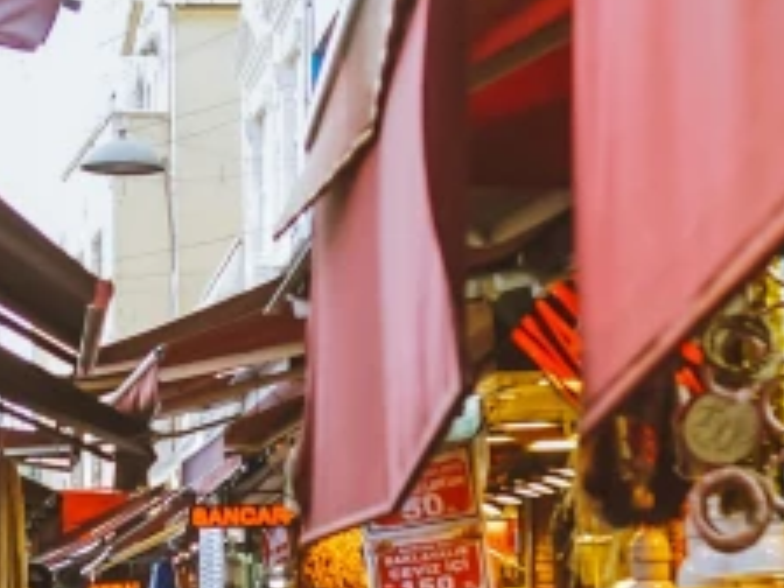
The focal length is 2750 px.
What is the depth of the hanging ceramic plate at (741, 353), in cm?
987.5
